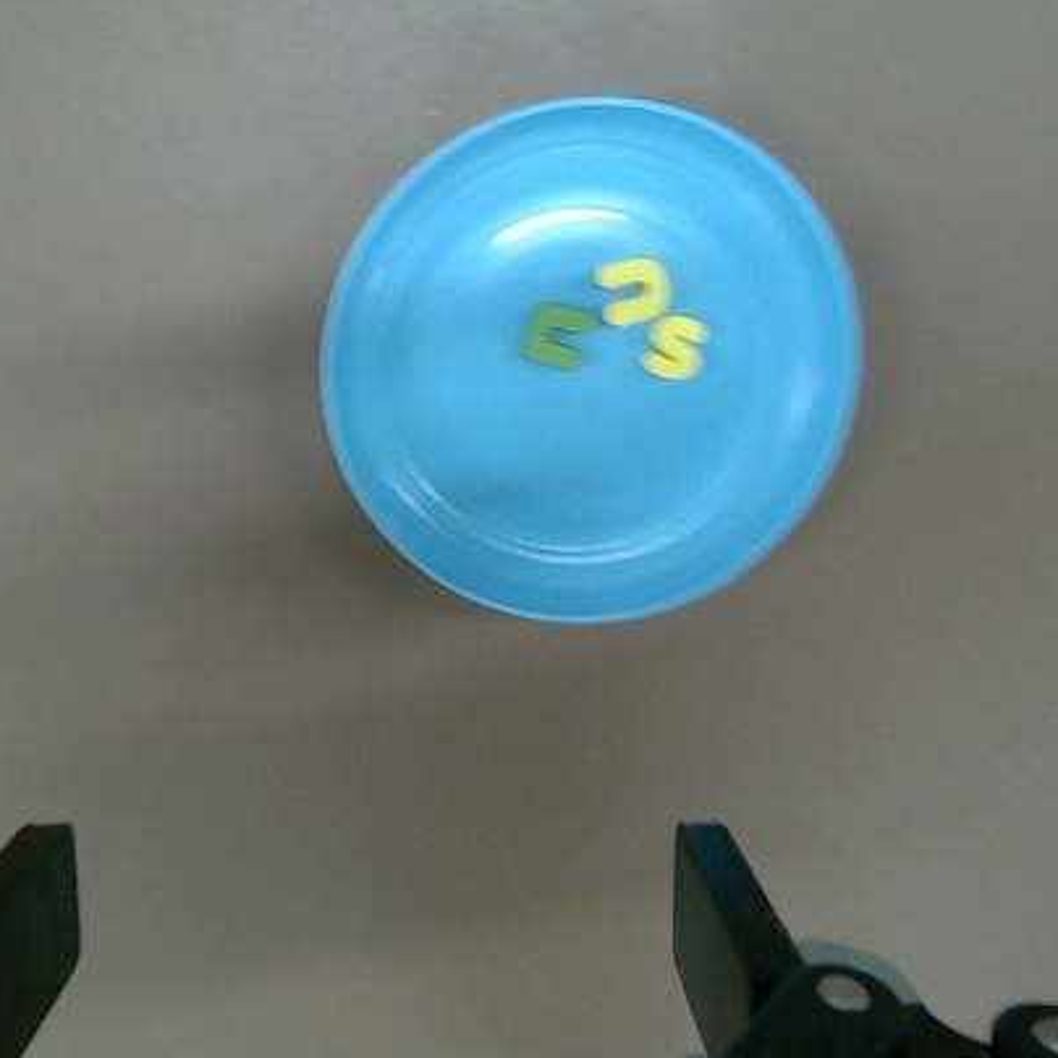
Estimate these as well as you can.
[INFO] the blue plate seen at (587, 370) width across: 7.8 in
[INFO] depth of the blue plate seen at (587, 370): 15.4 in
